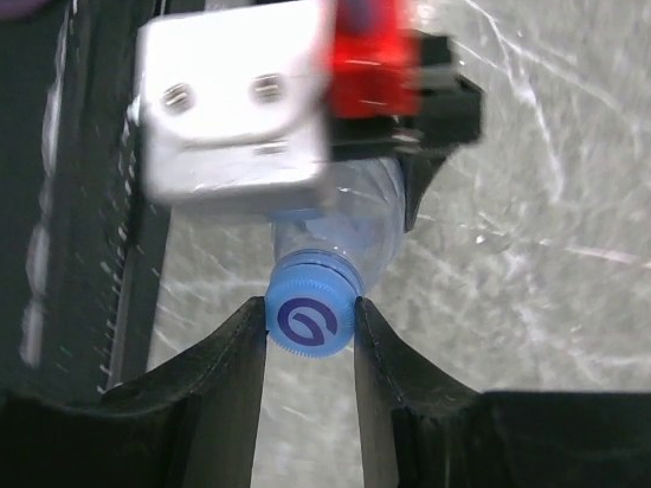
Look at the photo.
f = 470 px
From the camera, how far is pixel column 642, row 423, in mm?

32

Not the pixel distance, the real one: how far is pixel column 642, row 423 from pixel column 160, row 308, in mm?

399

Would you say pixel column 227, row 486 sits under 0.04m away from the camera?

No.

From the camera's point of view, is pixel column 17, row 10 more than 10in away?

Yes.

